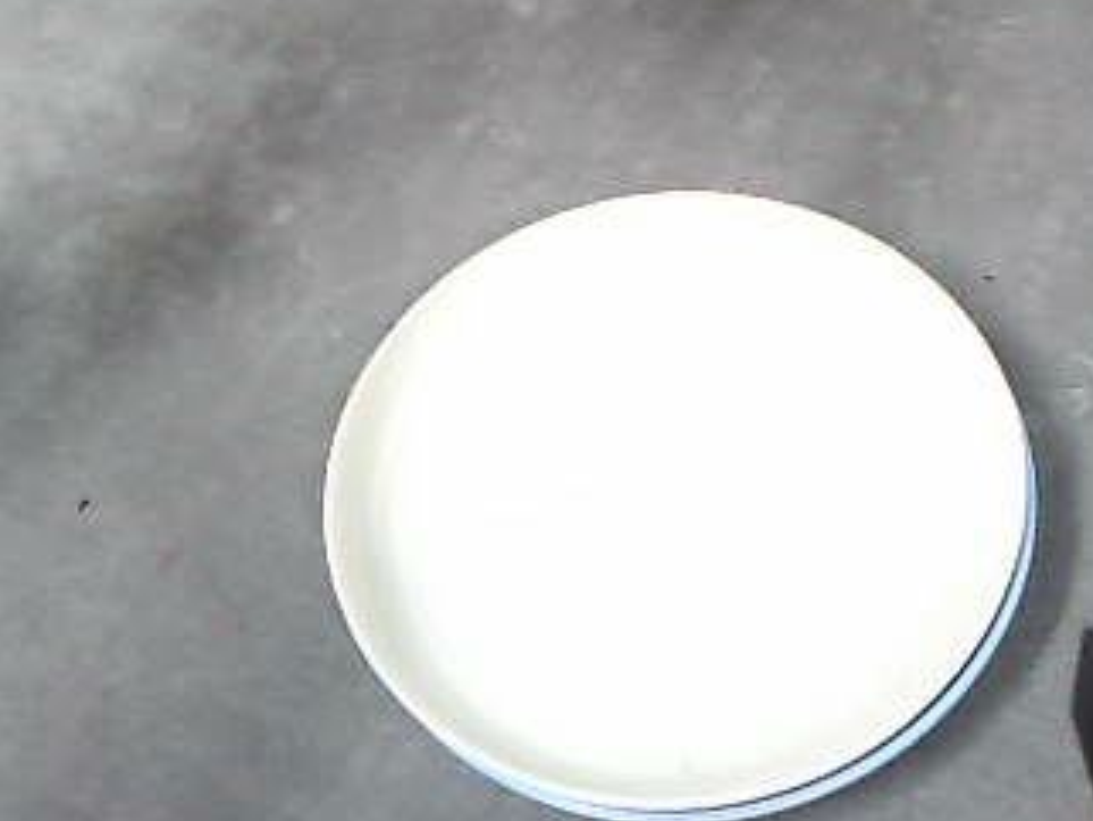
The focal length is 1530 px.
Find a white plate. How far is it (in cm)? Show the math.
Pixel: (682, 502)
Endpoints: (445, 744), (922, 267)
Apparent size = √((922 - 445)² + (744 - 267)²) = 675 px
Actual size ≈ 20.1 cm
Depth = focal length × actual size / apparent size = 1530 × 20.1 / 675 = 45.6 cm
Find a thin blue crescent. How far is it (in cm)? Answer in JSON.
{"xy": [876, 764], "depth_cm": 38.8}
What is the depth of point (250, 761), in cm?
45.4
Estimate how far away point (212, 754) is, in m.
0.457
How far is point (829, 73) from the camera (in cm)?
57.2
